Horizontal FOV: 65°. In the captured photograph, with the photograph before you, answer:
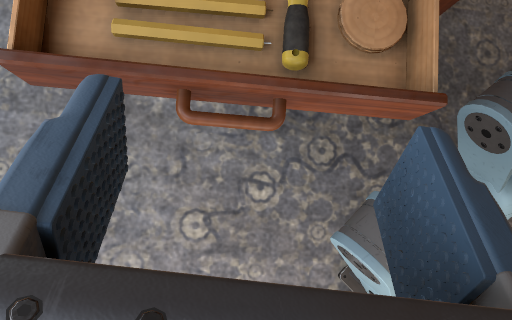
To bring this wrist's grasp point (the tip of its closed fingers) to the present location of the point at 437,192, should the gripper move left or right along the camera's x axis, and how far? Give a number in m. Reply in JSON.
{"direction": "right", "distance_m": 0.046}

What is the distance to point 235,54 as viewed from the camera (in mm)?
504

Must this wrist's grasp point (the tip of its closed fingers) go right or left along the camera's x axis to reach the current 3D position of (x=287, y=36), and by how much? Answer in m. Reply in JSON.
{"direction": "right", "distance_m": 0.035}

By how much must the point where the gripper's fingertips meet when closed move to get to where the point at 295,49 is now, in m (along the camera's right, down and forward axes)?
(0.045, -0.128, 0.352)

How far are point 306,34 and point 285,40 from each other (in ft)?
0.09

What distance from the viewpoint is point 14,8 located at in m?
0.41

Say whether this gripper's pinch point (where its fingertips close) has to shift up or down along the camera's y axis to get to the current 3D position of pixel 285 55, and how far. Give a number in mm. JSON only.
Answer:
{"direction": "up", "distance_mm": 121}

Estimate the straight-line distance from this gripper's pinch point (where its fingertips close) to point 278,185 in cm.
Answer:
102.8

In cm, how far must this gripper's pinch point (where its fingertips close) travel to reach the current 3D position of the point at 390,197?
4.5

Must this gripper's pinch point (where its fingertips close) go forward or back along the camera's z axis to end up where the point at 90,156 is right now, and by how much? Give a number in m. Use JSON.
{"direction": "back", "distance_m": 0.037}

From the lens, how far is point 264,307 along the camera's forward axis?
2.53 inches

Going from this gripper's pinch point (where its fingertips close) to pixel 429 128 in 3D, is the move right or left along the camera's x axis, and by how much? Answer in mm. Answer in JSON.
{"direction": "right", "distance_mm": 50}

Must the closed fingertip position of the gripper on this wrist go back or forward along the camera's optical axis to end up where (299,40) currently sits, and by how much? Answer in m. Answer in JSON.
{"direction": "forward", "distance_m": 0.352}

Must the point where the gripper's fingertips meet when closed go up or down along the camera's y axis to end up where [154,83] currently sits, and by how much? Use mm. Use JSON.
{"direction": "up", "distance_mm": 79}

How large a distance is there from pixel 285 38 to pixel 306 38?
25mm

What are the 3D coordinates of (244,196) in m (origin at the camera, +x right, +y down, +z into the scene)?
(-0.032, 0.103, 1.140)

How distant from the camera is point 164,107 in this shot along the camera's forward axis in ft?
3.73

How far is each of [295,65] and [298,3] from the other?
7.9 cm

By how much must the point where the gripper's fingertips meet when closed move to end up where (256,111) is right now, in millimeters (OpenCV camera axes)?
(-1, -136, 1036)

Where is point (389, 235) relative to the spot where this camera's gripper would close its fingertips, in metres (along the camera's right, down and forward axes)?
(0.041, 0.028, 0.000)
